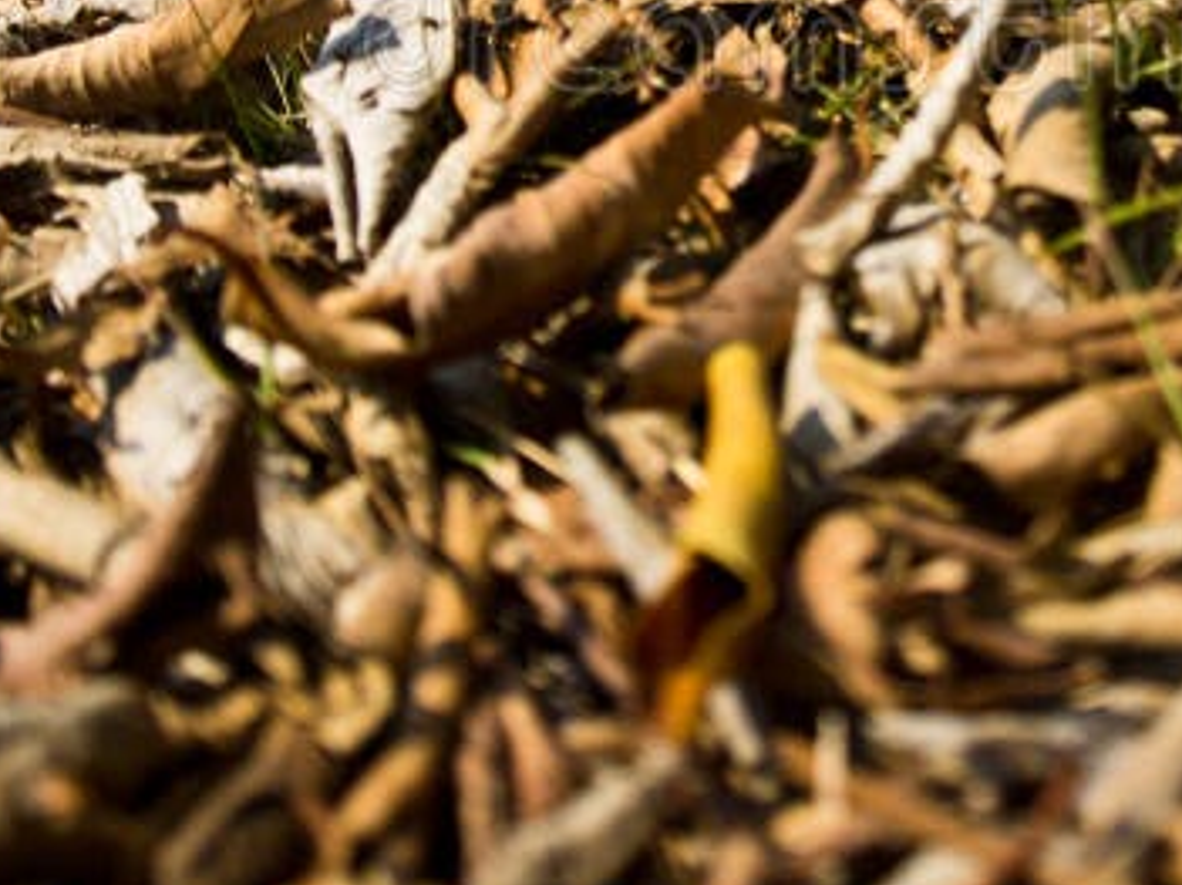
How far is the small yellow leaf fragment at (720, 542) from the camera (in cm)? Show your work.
Opposite edges: (763, 357), (664, 735)
True span ≈ 4.7 cm
Apparent span = sqrt((763 - 664)^2 + (735 - 357)^2) = 391 px
Focal length ≈ 3600 px
Depth = focal length * true span / apparent span = 3600 * 4.7 / 391 = 43.3 cm
